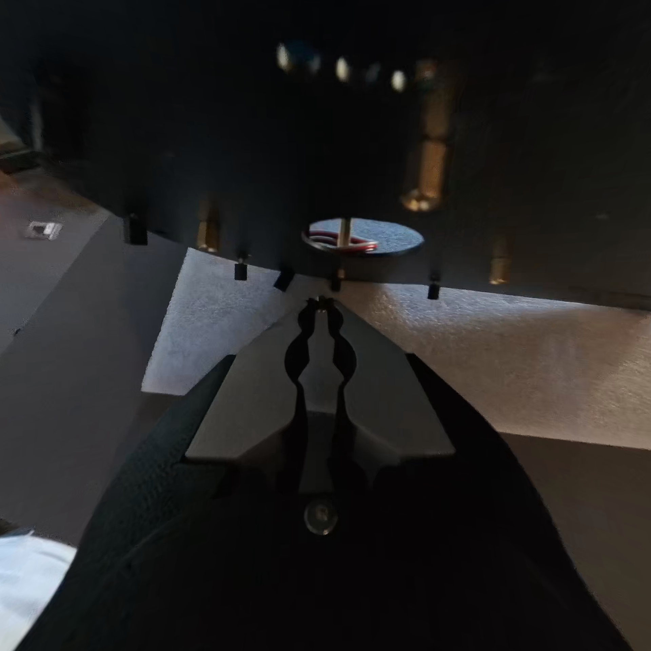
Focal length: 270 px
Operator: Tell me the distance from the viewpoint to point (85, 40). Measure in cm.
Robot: 3.2 cm.
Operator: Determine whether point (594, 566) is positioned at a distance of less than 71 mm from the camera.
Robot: No.
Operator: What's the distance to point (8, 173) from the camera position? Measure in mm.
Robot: 634 mm.
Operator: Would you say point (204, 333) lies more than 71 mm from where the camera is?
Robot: Yes.
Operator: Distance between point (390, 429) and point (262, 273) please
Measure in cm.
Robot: 12.7 cm.
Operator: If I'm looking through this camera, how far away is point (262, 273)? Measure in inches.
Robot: 6.6 in.
